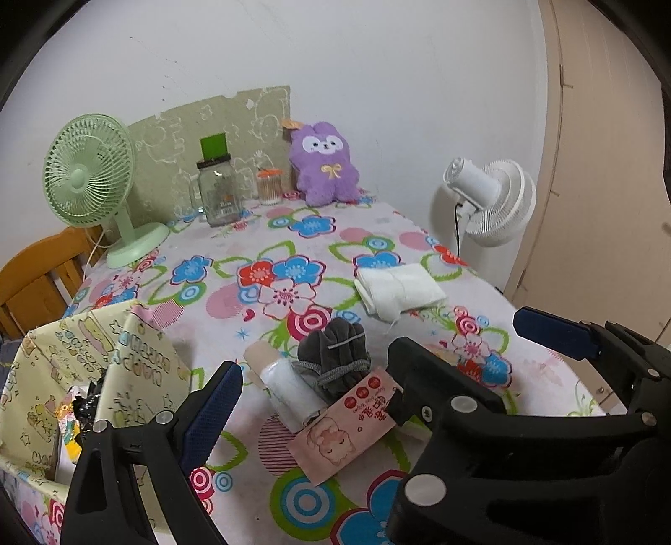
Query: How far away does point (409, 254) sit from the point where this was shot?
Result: 36.4 centimeters
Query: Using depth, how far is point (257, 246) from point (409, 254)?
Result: 23.8 centimeters
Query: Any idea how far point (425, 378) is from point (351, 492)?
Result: 12.4 centimeters
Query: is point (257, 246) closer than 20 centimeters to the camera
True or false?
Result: False
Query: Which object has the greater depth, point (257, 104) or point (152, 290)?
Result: Point (257, 104)
